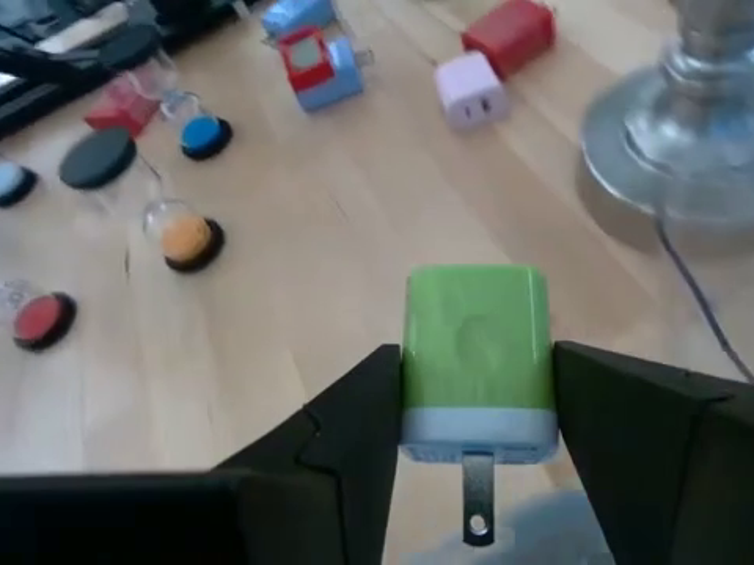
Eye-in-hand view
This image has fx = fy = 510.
If the green charger block near x=476, y=342 were moved to exactly where the pink plug block near x=473, y=94 is, would it look bigger in the photo?
No.
If this were one lens of a stereo pair, which would show the larger disparity between left and right images: the pink plug block near x=473, y=94 or the green charger block near x=476, y=342?
The green charger block.
A hand reaching in from which edge of the photo is less likely to knock the red plug block near x=511, y=33, left or right?
Left.
